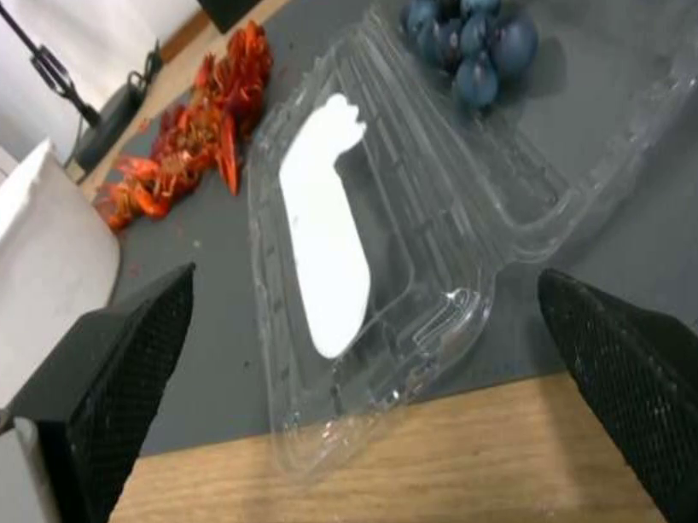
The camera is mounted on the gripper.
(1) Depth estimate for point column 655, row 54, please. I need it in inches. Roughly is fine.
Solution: It's about 6 inches away.
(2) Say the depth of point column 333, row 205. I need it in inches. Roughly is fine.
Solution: Looks like 9 inches.
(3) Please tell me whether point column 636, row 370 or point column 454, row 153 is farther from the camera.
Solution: It would be point column 454, row 153.
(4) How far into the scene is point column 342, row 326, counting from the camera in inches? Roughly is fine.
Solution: Maybe 7 inches.
